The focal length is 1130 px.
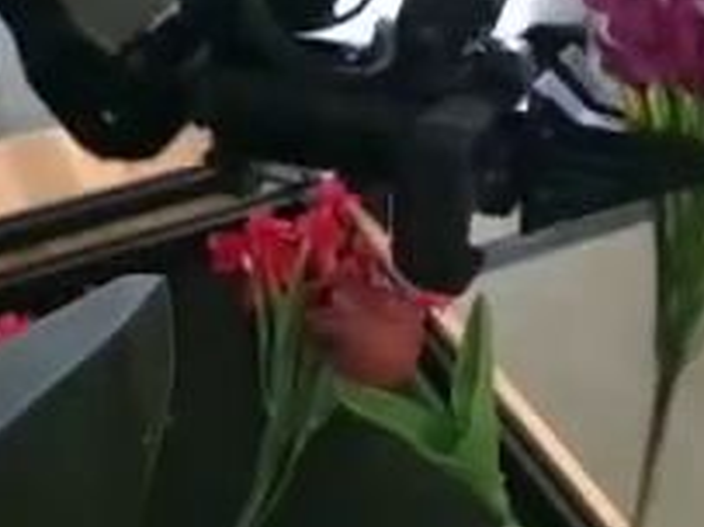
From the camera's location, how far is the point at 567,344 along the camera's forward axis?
1909mm

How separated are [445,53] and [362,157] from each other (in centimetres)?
5.2

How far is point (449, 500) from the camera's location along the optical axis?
689 millimetres

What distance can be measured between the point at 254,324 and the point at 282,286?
3.4 cm

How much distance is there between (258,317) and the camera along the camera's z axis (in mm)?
773

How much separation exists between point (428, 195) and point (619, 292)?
5.562ft

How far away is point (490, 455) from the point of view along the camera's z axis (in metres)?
0.437

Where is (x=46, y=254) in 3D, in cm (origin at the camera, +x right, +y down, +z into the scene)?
(-20.8, -0.8, 80.7)

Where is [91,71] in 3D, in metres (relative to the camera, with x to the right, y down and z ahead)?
(-0.104, -0.079, 0.464)

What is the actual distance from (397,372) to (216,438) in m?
0.362

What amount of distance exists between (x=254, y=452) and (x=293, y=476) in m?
0.030

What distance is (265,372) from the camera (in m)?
0.742

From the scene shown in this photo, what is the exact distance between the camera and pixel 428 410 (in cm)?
41.8

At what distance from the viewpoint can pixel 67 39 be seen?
463 mm

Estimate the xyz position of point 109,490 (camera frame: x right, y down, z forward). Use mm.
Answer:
(-19, 18, 95)

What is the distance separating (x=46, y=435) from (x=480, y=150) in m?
0.316

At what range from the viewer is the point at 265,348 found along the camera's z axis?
2.480 ft

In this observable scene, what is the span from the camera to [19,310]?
78.6 cm
